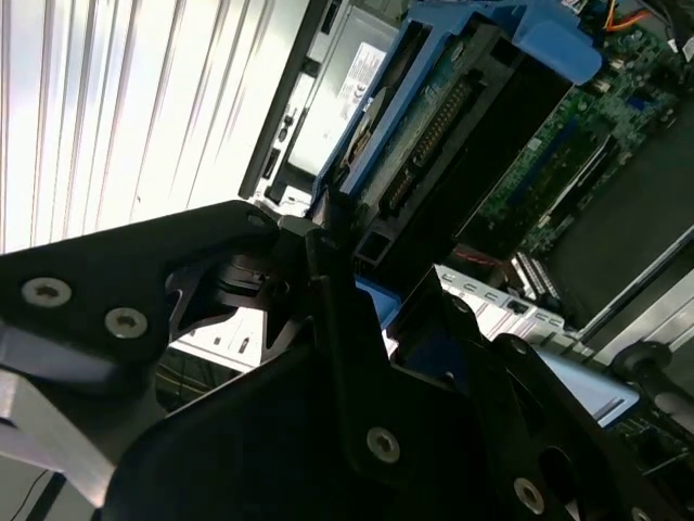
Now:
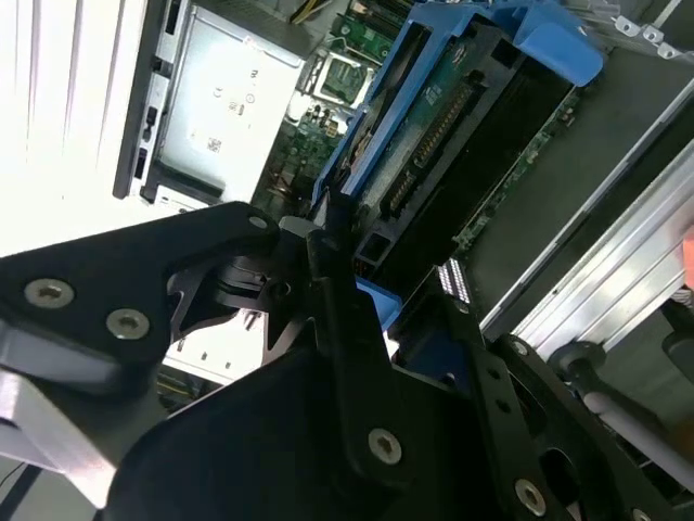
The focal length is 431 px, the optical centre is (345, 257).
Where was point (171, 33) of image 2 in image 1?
[327, 33]
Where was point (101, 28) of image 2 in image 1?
[199, 29]
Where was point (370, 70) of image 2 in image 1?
hidden
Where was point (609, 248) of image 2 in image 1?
hidden
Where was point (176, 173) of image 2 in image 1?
[303, 173]
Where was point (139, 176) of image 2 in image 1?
[267, 176]
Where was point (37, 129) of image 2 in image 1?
[122, 130]
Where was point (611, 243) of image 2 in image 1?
hidden
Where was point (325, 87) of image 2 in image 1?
hidden
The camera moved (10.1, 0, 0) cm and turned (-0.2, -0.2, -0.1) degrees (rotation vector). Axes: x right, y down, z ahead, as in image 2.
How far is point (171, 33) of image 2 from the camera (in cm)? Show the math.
Same point in image 1: (327, 33)
Lens distortion: small
Corrected for the turn = (327, 33) rotated by (0.2, 0.2, 0.1) degrees = (329, 31)
Parallax in x = 329 - 171 = 158 px
Pixels from centre = 329 - 345 = -16 px
Depth = (focal length · move right - pixels from centre · move ahead) / parallax = (431 · 10.1 - (-16) · 0) / 158 = (4353.1 - 0) / 158 = 4353.1 / 158 = 27.6 cm
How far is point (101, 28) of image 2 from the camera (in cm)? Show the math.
Same point in image 1: (199, 29)
Lens distortion: small
Corrected for the turn = (199, 29) rotated by (0.2, 0.2, 0.1) degrees = (201, 27)
Parallax in x = 201 - 101 = 100 px
Pixels from centre = 201 - 345 = -144 px
Depth = (focal length · move right - pixels from centre · move ahead) / parallax = (431 · 10.1 - (-144) · 0) / 100 = (4353.1 - 0) / 100 = 4353.1 / 100 = 43.5 cm
